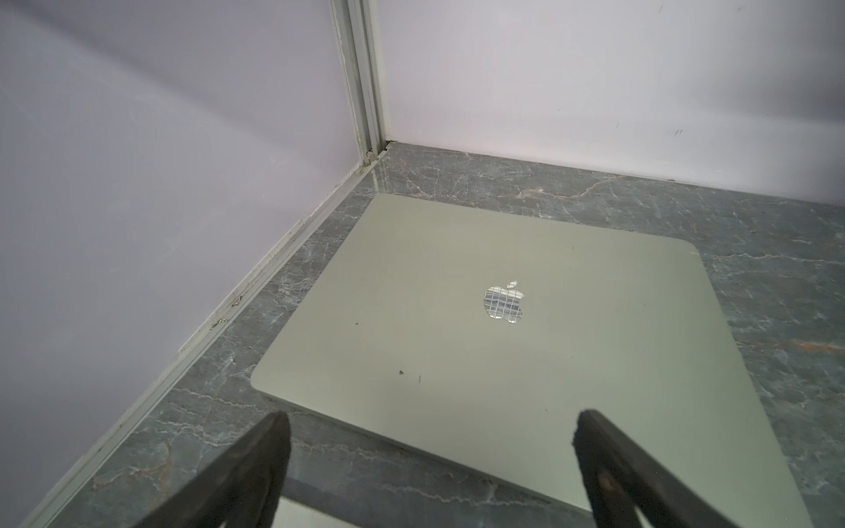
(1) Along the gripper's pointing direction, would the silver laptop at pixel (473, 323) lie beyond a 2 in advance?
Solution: yes
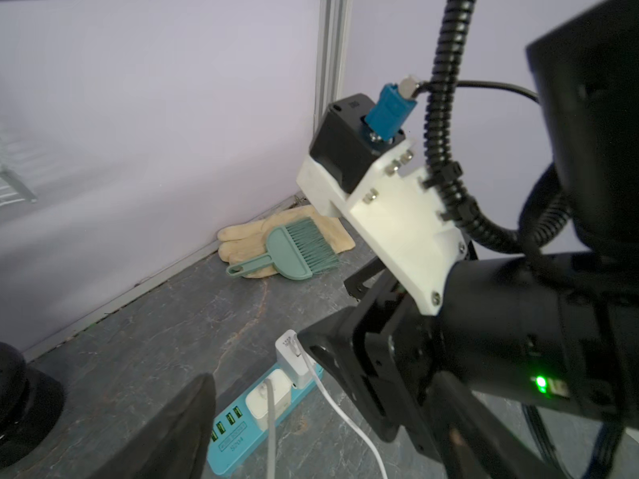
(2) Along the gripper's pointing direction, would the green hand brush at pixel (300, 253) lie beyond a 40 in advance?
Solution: no
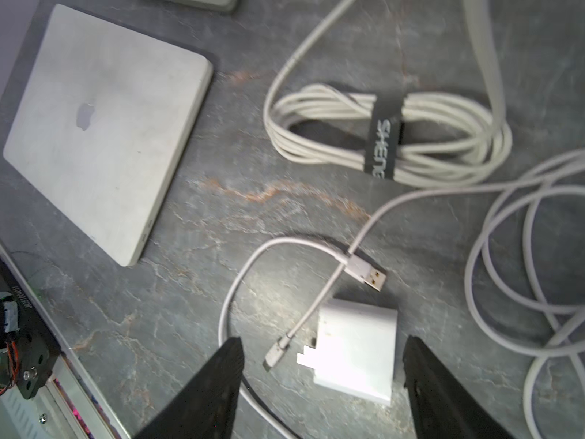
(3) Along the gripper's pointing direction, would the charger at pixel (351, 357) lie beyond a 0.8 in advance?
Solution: yes
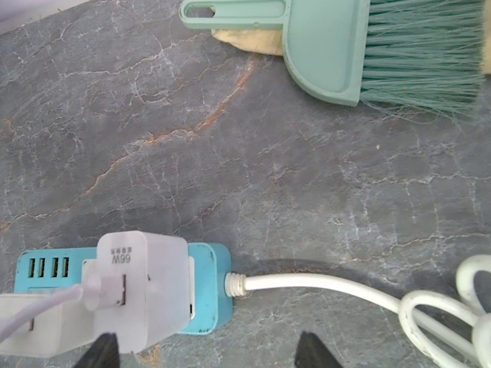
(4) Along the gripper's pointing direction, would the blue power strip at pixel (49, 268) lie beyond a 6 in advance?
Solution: no
